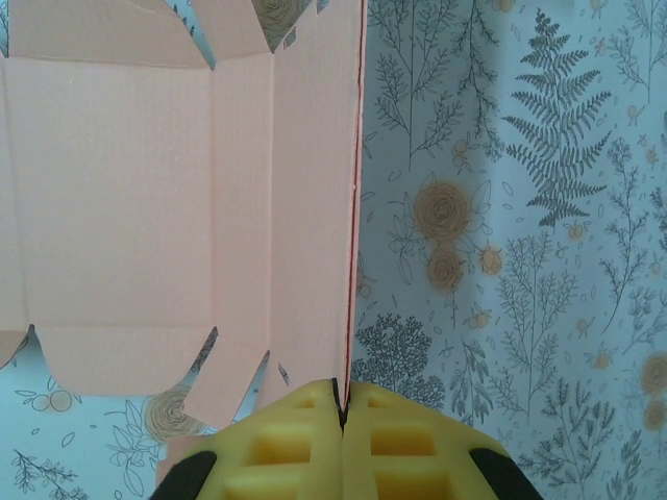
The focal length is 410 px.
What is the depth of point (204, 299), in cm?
22.3
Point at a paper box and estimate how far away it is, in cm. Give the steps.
Position in the image: (179, 195)
Edges: (182, 24), (182, 376)
Apparent span = 376 - 24 = 352 px
Actual span: about 18.3 cm
Depth = focal length * actual span / apparent span = 410 * 18.3 / 352 = 21.3 cm
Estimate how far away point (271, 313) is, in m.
0.20
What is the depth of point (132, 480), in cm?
25.1
